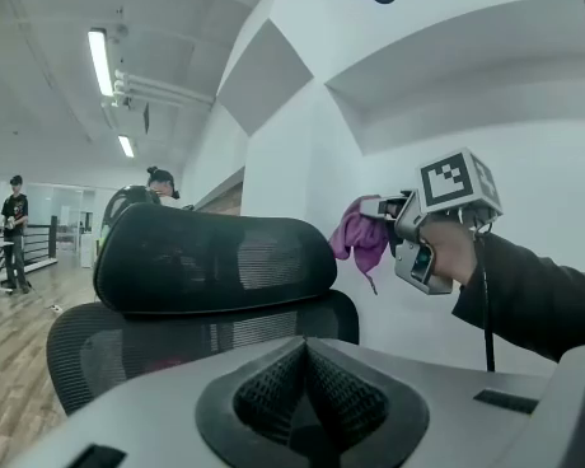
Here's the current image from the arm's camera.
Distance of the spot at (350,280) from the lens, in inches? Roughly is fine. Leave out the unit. 20
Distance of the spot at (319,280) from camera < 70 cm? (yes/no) Yes
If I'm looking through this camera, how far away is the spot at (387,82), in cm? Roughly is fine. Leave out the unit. 37
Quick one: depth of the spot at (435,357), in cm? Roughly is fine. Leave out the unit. 30
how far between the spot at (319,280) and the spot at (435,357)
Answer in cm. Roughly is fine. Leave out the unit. 31
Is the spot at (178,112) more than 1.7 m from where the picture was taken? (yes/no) Yes
